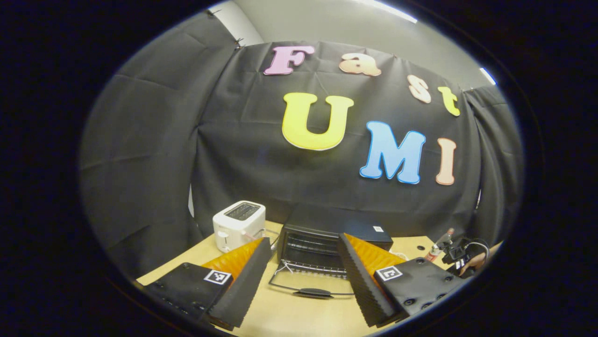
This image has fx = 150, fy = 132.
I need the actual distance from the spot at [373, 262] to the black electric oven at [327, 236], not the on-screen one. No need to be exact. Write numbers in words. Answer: thirty-two centimetres
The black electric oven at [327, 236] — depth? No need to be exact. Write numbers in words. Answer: thirty-seven centimetres
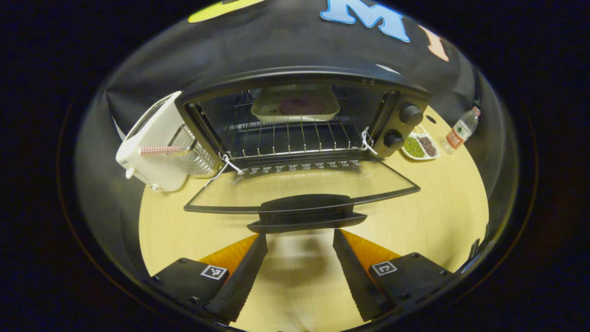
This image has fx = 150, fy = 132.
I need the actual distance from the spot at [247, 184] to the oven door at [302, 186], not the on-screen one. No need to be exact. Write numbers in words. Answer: ten centimetres
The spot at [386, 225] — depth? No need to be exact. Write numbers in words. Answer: twenty centimetres
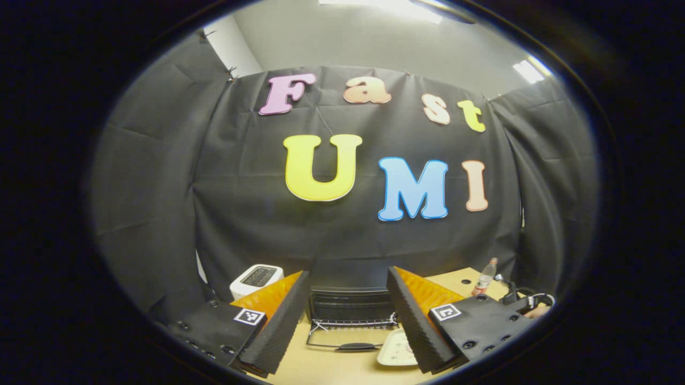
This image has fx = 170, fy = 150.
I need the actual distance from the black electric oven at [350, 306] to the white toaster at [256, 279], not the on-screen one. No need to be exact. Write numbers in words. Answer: thirty-four centimetres
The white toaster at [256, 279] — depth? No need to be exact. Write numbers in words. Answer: forty-four centimetres
